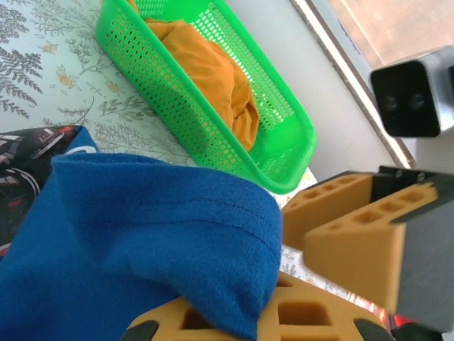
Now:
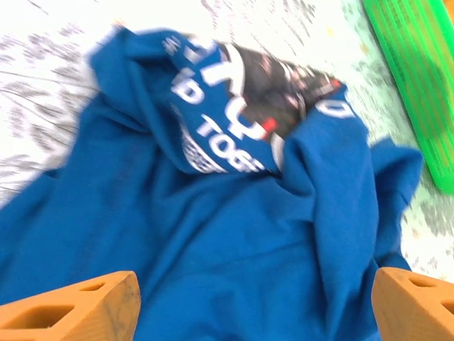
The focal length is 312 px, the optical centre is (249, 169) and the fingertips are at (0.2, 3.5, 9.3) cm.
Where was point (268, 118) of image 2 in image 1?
out of view
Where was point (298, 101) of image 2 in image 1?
[14, 176]
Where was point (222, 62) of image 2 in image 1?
out of view
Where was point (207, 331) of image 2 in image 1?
out of view
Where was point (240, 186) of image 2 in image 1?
out of view
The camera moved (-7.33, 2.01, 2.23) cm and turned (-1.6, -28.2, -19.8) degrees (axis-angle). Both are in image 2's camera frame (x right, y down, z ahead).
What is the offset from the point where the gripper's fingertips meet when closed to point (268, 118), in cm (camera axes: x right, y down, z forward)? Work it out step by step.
Match in image 1: out of view, so can't triangulate
Depth by eye ~ 21.3 cm
Right of the camera = (x - centre x) * depth / focal length = (268 - 249) * 21.3 / 312 = 1.3 cm
Down from the camera = (y - centre y) * depth / focal length = (118 - 169) * 21.3 / 312 = -3.5 cm
Offset = (right, down, depth) - fingertips = (1.3, -3.5, 21.3) - (0.2, 3.5, 9.3) = (1.1, -7.0, 12.0) cm
Is that point where the fingertips would close? no
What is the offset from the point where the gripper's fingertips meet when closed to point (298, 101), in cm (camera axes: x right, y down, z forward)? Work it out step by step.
Match in image 1: (14, 176)
Lens distortion: small
With the camera's turn undone = (14, 176) rotated by (1.6, 28.2, 19.8) degrees = (208, 125)
Parallax in x = 208 - 298 = -90 px
Pixels from centre = 208 - 249 = -41 px
Depth = (focal length * move right - pixels from centre * move ahead) / parallax = (312 * (-7.33) - (-41) * 2.23) / (-90) = (-2286.96 - (-91.43)) / (-90) = -2195.53 / (-90) = 24.4 cm
Right of the camera = (x - centre x) * depth / focal length = (298 - 249) * 24.4 / 312 = 3.8 cm
Down from the camera = (y - centre y) * depth / focal length = (101 - 169) * 24.4 / 312 = -5.3 cm
Offset = (right, down, depth) - fingertips = (3.8, -5.3, 24.4) - (0.2, 3.5, 9.3) = (3.6, -8.8, 15.1) cm
Is that point where the fingertips would close? no
